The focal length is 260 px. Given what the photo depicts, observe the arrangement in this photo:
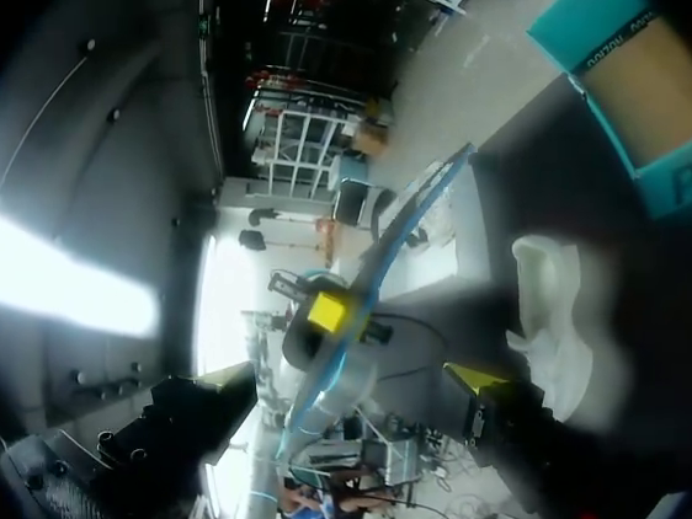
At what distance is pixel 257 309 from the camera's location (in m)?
4.282

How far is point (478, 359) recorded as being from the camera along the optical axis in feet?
1.576

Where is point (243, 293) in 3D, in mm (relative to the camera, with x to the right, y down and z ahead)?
(-1819, 584, 4316)

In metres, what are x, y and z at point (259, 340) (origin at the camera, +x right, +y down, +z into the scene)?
(-0.576, 0.527, 1.593)

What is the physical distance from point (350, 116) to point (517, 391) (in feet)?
11.643

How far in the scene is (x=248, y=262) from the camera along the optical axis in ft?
14.729

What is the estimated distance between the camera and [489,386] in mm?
71

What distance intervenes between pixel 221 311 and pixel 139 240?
1915 millimetres

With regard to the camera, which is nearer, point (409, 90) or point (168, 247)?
point (409, 90)

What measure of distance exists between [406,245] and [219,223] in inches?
185.23

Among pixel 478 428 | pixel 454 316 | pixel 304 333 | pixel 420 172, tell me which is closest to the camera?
pixel 478 428

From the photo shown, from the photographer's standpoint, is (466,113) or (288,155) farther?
(288,155)

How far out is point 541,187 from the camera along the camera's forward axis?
364mm

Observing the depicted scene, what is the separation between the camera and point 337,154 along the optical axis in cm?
386.8

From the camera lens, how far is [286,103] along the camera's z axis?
275.9 centimetres

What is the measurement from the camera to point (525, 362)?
359 mm

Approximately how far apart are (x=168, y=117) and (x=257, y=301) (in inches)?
132.08

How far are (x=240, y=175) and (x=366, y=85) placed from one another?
3.177m

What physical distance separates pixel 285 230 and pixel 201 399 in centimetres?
485.5

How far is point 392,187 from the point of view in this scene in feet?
9.290

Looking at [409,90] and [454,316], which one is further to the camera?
[409,90]

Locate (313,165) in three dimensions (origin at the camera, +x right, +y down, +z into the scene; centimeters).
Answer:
(-53.9, -155.0, 406.1)

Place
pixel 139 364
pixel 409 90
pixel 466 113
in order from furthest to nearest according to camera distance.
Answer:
pixel 139 364 → pixel 409 90 → pixel 466 113
